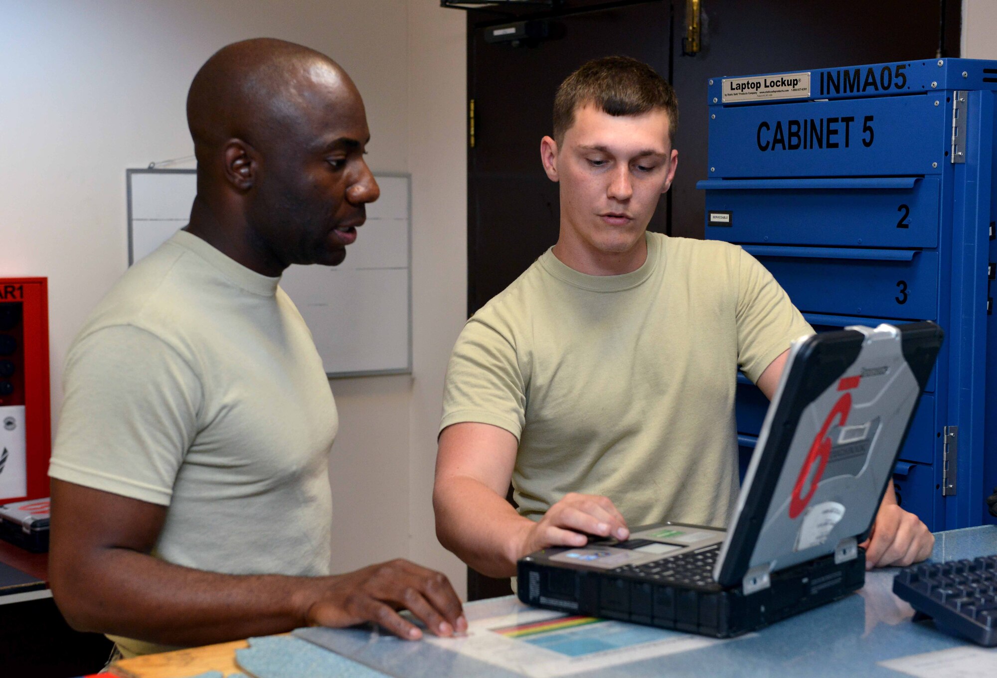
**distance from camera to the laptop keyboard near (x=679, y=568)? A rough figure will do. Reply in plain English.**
I'd say 6 feet.

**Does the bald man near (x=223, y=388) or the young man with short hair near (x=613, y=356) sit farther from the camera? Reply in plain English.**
The farther one is the young man with short hair.

